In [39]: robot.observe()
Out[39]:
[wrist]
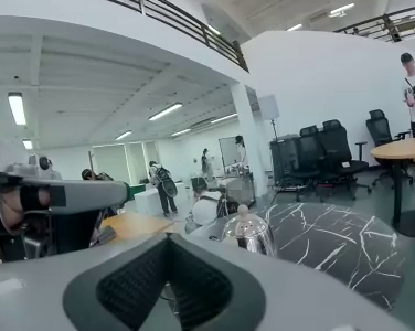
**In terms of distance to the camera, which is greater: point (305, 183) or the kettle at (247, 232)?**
Point (305, 183) lies farther out.

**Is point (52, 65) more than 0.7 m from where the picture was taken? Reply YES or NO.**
YES

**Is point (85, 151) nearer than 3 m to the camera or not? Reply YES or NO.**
NO

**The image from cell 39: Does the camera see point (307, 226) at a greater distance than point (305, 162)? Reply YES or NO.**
NO

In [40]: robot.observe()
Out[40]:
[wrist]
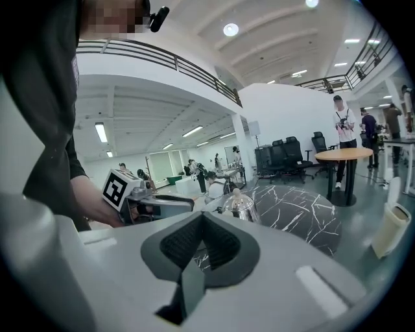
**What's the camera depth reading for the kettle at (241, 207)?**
About 0.28 m from the camera.

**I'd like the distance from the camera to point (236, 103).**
Somewhere near 3.73 m.

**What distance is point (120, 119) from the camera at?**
The camera is 2.11 m from point (120, 119).

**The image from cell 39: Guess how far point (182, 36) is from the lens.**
2.09 m from the camera.

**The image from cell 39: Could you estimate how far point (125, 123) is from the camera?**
Looks like 4.52 m.

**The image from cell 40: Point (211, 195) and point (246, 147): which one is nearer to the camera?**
Point (211, 195) is in front.

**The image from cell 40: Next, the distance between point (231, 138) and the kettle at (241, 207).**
Looks like 5.64 m.

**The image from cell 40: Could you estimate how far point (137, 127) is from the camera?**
Approximately 2.90 m.

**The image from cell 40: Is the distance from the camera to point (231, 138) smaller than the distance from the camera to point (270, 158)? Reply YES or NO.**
NO

